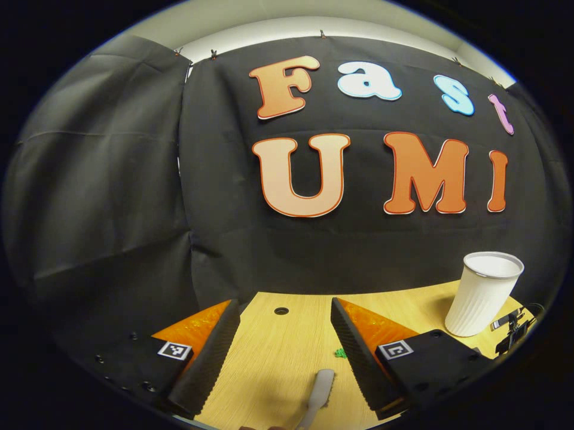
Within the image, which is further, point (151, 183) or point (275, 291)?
point (275, 291)

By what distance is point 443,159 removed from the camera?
531mm

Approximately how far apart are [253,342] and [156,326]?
0.360 meters

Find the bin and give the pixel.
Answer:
(483, 294)

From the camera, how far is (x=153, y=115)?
502 millimetres

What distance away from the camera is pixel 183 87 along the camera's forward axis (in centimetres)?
64.2

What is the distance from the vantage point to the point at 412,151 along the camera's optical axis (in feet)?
1.837

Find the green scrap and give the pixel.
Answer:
(341, 353)

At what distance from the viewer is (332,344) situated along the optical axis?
440 millimetres

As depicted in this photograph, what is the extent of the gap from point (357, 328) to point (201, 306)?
2.489 feet

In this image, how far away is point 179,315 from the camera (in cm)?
54.2

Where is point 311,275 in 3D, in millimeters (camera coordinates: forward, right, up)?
(684, 92, -260)

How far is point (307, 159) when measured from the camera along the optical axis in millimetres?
651

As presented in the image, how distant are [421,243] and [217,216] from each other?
0.796 m

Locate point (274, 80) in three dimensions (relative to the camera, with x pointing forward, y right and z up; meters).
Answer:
(0.641, -0.054, 0.673)

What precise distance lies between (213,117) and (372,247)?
2.906 ft

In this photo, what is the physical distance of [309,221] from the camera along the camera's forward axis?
666mm
